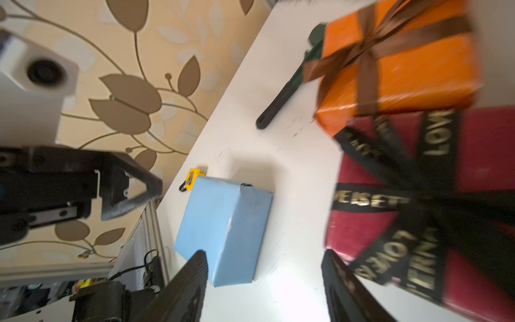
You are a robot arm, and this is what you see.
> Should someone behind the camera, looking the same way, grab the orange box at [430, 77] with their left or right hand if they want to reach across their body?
Left.
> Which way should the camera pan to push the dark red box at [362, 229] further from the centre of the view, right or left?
Left.
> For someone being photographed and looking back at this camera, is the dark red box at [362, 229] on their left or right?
Left.
